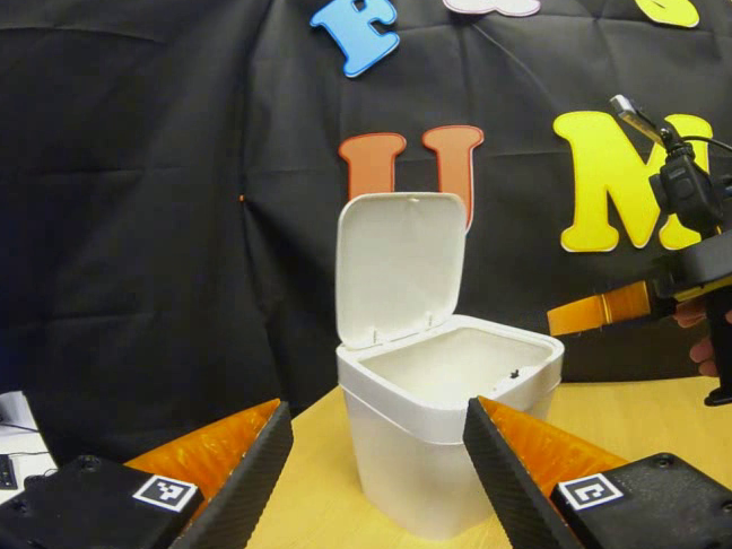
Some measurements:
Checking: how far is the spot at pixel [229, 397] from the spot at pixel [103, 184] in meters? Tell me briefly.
My estimate is 0.687 m.
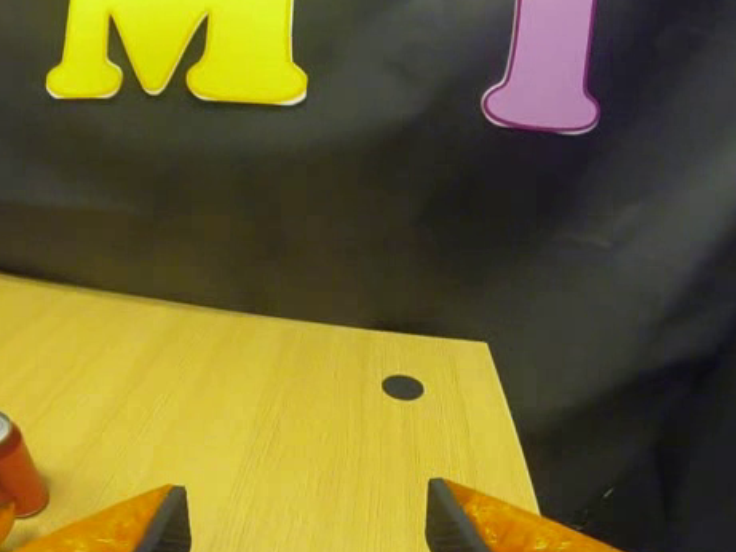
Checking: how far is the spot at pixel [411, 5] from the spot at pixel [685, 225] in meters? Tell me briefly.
My estimate is 0.508 m.
